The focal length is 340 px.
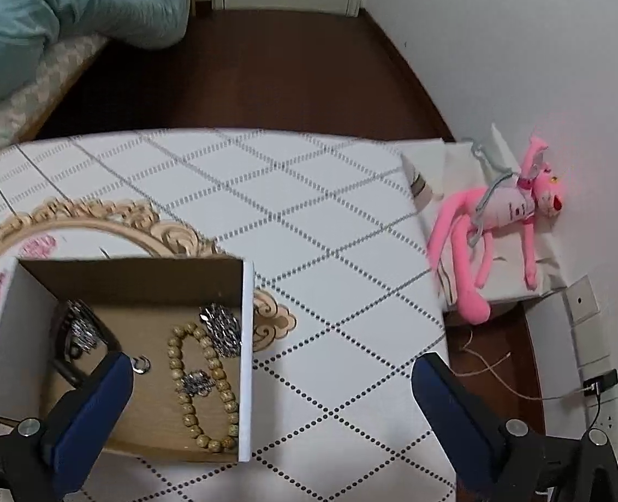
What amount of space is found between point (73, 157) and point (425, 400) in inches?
16.51

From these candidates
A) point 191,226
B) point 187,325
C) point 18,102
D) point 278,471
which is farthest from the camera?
point 18,102

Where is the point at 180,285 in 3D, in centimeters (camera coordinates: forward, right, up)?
(22.1, -8.9, -2.4)

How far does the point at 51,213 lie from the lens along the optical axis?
0.277m

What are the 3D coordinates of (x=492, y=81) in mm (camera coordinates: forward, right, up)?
(768, 536, 478)

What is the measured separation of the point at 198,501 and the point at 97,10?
2.918 feet

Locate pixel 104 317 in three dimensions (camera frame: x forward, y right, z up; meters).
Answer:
(0.231, -0.163, -0.053)

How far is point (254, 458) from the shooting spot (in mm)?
200

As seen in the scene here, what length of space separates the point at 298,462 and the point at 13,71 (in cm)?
68.3

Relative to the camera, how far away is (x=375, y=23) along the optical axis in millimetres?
1620

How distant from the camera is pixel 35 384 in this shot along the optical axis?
0.593ft

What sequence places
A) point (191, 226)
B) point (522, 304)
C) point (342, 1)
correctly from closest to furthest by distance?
point (191, 226) → point (522, 304) → point (342, 1)

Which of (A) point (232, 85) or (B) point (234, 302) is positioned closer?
(B) point (234, 302)

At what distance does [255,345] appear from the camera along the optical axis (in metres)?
0.244

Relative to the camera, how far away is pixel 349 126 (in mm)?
1127

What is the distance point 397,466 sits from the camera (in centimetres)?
20.7

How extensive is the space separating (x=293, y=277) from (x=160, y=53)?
1.571 meters

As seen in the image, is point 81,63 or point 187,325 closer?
point 187,325

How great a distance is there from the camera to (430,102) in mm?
1167

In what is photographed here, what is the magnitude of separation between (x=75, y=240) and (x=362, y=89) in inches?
50.90

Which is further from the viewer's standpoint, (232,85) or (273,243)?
(232,85)

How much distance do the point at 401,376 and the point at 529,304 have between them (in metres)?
0.657

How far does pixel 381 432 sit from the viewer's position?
22.1 cm
